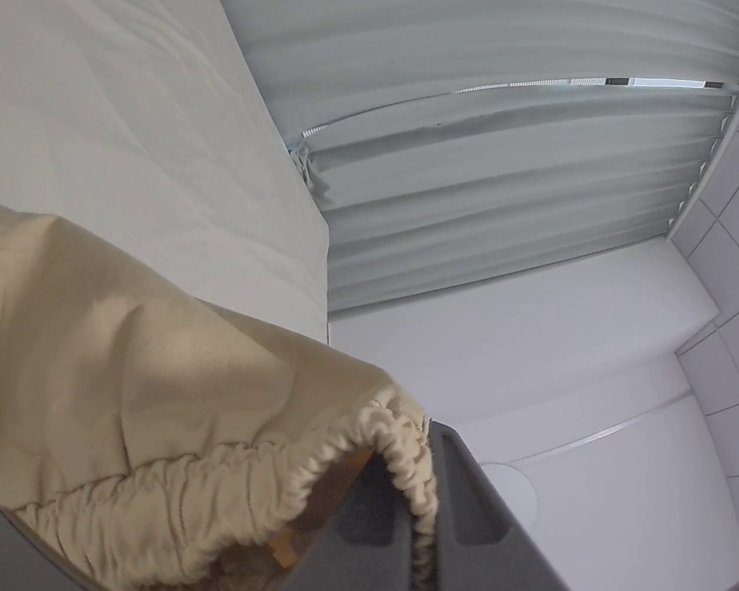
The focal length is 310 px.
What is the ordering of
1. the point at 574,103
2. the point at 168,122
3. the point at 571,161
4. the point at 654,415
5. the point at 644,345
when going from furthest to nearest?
1. the point at 654,415
2. the point at 644,345
3. the point at 571,161
4. the point at 574,103
5. the point at 168,122

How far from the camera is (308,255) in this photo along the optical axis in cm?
122.0

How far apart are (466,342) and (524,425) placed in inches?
34.57

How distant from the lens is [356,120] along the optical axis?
111.3 cm

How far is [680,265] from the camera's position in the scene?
5.538 ft

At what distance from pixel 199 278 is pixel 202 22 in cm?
69.9

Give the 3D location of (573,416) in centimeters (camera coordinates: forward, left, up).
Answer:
(199.1, -154.7, -98.8)

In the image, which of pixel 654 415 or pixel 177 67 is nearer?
pixel 177 67

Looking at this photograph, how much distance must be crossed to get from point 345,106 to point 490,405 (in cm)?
193.9

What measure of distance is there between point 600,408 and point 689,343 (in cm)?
98.6

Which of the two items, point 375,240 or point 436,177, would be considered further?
point 375,240

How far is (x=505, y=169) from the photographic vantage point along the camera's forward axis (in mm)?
1280

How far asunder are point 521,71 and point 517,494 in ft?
8.55

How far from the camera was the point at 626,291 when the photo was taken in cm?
176.1

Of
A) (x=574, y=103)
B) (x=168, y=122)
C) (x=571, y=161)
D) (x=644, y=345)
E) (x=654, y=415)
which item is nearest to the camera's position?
(x=168, y=122)

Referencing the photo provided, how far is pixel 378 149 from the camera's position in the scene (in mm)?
1213

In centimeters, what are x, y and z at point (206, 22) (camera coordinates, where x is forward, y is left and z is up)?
(61.4, 48.7, 73.3)

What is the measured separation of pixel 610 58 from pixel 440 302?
173.9 centimetres

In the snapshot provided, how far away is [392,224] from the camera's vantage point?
1.61 meters

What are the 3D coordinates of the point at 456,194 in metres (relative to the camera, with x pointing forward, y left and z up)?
(1.449, -0.430, 0.507)

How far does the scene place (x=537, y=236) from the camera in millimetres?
1693

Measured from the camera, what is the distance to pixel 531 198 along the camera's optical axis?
1461 mm
